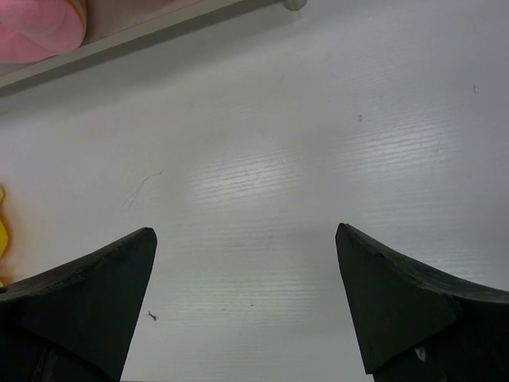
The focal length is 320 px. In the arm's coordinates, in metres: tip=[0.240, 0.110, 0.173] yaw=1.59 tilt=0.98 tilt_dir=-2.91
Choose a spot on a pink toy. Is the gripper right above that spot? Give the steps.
Pink toy: at (40, 25)
Where the gripper would land: (300, 224)
Gap right in the image ≈ -0.161 m
Gap up in the image ≈ 0.147 m
Image right, in the arm's axes = (cos(yaw), sin(yaw)) = (cos(1.59), sin(1.59)) = (-0.019, 1.000)
Image up, in the arm's axes = (-sin(yaw), cos(yaw)) = (-1.000, -0.019)
Move = gap right · image right + gap up · image up = -0.161 · (-0.019, 1.000) + 0.147 · (-1.000, -0.019) = (-0.144, -0.164) m
New position = tip + move = (0.240, 0.110) + (-0.144, -0.164) = (0.096, -0.054) m
Distance to move = √((-0.144)² + (-0.164)²) = 0.218 m
Lined up (within 0.02 m)? 0.218 ≥ 0.02, so no
